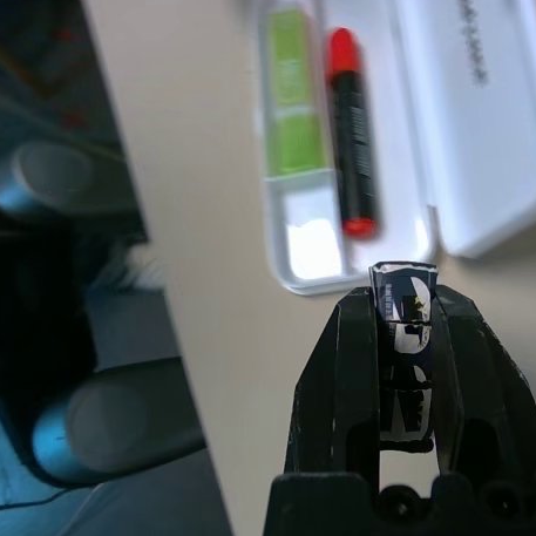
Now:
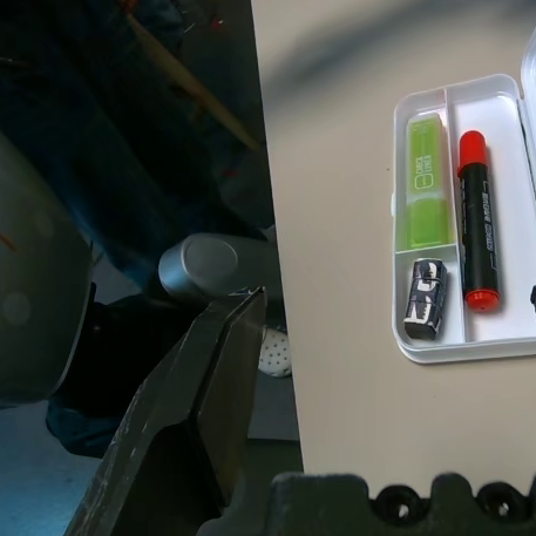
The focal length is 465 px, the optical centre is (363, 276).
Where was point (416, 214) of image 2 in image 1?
[285, 132]
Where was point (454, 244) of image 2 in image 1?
[328, 169]
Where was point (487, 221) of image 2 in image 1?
[359, 140]
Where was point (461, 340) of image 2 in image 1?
[340, 271]
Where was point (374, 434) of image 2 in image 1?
[261, 371]
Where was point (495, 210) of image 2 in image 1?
[370, 125]
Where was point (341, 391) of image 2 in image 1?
[224, 330]
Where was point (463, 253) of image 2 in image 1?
[339, 179]
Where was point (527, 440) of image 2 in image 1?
hidden
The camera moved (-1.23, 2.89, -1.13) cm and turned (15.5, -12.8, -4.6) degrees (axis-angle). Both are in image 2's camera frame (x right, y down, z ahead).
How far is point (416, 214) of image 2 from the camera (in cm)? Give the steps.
Same point in image 1: (285, 132)
Lens distortion: small
Corrected for the turn = (285, 132) rotated by (-15.5, 12.8, 4.6) degrees = (397, 262)
Shift in y = 262 - 214 = 48 px
Pixels from centre = 262 - 276 = -14 px
Depth = (focal length * move down - pixels from centre * move ahead) / shift = (465 * 2.89 - (-14) * (-1.13)) / 48 = (1343.85 - 15.82) / 48 = 1328.03 / 48 = 27.7 cm
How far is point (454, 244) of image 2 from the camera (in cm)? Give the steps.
Same point in image 1: (328, 169)
Lens distortion: small
Corrected for the turn = (328, 169) rotated by (-15.5, 12.8, 4.6) degrees = (436, 298)
Shift in y = 298 - 244 = 54 px
Pixels from centre = 298 - 276 = 22 px
Depth = (focal length * move down - pixels from centre * move ahead) / shift = (465 * 2.89 - 22 * (-1.13)) / 54 = (1343.85 - (-24.86)) / 54 = 1368.71 / 54 = 25.3 cm
